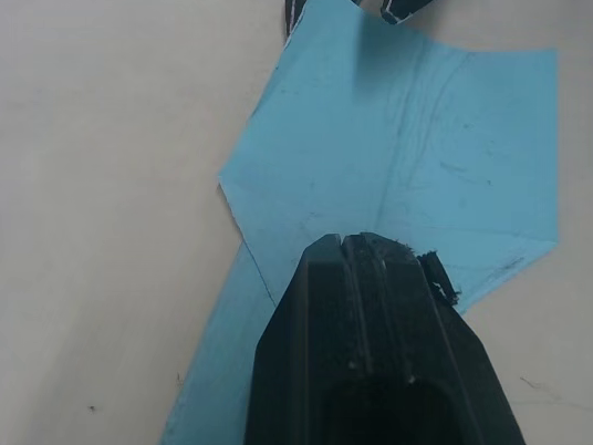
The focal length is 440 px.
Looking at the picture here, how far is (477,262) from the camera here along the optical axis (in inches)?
3.80

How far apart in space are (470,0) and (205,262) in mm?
129

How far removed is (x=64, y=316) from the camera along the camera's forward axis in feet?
0.33

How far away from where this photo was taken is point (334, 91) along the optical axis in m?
0.12

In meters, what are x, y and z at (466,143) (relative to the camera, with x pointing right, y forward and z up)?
(0.045, 0.112, 0.021)

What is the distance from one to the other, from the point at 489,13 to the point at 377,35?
0.05 m

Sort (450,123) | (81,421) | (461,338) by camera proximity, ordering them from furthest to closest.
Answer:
(450,123) → (81,421) → (461,338)

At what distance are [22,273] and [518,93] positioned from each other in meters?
0.14

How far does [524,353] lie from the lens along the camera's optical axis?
90 millimetres

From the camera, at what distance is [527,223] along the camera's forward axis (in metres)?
0.10

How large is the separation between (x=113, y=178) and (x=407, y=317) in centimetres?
9.0

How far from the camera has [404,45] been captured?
130 mm

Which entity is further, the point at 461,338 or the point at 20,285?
the point at 20,285

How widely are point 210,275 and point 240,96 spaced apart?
0.189ft

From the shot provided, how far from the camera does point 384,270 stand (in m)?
0.07

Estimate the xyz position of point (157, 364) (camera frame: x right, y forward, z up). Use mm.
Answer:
(-29, 92, -29)

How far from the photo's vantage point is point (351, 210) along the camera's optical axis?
103mm

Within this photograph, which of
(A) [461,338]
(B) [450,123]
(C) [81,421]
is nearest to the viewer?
(A) [461,338]

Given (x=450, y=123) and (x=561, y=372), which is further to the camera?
(x=450, y=123)

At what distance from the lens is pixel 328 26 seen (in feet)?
0.44

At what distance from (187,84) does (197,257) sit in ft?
0.20

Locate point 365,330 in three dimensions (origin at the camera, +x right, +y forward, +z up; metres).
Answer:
(0.010, 0.061, -0.015)

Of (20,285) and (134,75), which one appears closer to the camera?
(20,285)
